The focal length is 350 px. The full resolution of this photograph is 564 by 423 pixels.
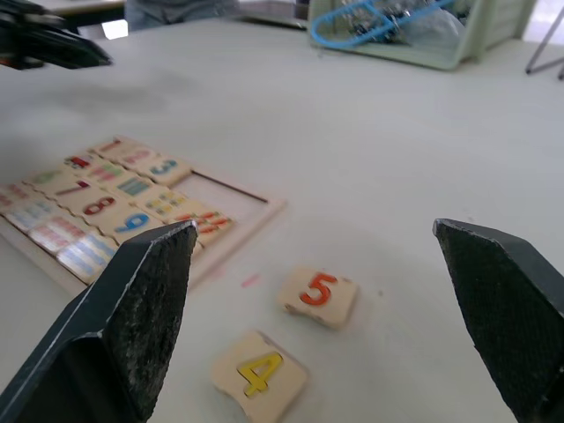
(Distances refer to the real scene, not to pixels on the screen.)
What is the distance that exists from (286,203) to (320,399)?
0.129m

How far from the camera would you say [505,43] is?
558 mm

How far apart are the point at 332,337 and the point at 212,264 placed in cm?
7.7

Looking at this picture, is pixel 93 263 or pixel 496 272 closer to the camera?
pixel 496 272

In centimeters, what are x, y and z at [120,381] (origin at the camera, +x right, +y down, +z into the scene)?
(-2.8, 3.0, 6.1)

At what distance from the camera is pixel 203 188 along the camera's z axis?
25.2cm

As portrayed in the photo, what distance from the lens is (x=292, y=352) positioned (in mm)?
151

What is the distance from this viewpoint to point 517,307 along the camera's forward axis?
6.8 cm

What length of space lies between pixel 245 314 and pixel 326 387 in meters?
0.051

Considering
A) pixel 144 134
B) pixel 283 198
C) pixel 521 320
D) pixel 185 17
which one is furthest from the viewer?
pixel 185 17

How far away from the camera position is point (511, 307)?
6.9cm

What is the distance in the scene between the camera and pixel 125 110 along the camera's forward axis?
1.249ft

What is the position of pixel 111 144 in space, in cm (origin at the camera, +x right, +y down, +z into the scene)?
(-15.2, -6.1, 30.7)

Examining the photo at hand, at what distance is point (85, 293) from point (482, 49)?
55.6 centimetres

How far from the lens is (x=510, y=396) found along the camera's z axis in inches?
2.76

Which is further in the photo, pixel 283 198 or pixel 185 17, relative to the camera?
pixel 185 17

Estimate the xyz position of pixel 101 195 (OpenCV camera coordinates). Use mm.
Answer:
(-129, -13, 246)

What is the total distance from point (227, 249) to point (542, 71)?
482 mm

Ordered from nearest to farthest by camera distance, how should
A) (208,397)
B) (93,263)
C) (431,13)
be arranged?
1. (208,397)
2. (93,263)
3. (431,13)

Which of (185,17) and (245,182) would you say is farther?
(185,17)

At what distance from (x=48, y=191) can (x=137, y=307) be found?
9.46 inches

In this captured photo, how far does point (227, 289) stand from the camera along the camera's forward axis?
18.0cm

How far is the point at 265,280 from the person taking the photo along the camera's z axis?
18.4 cm
